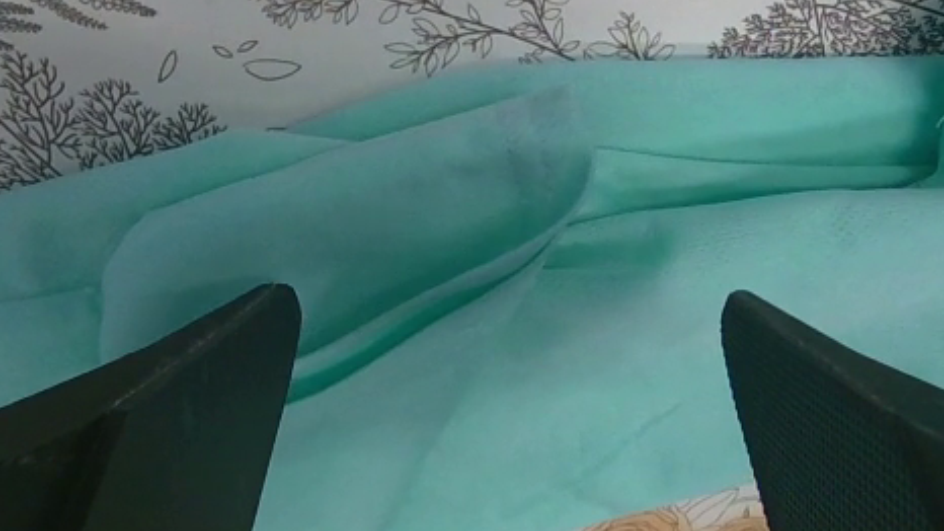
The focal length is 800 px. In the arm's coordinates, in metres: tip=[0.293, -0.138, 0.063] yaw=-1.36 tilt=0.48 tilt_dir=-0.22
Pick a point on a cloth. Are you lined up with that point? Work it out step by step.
Cloth: pixel (511, 248)
Going straight down, the gripper lands at: (480, 243)
Offset right in the picture: about 0.007 m
Offset up in the picture: about -0.002 m
Picture right, in the arm's axes = (cos(yaw), sin(yaw)) = (cos(-1.36), sin(-1.36)) = (0.209, -0.978)
Picture up, in the arm's axes = (-sin(yaw), cos(yaw)) = (0.978, 0.209)
Move = offset right * picture right + offset up * picture up = 0.007 * (0.209, -0.978) + (-0.002) * (0.978, 0.209) = (0.000, -0.007) m
Goal = tip + move = (0.293, -0.138) + (0.000, -0.007) = (0.293, -0.145) m
Distance to move = sqrt(0.000^2 + (-0.007)^2) = 0.007 m
Lined up (within 0.02 m)? 0.007 < 0.02, so yes
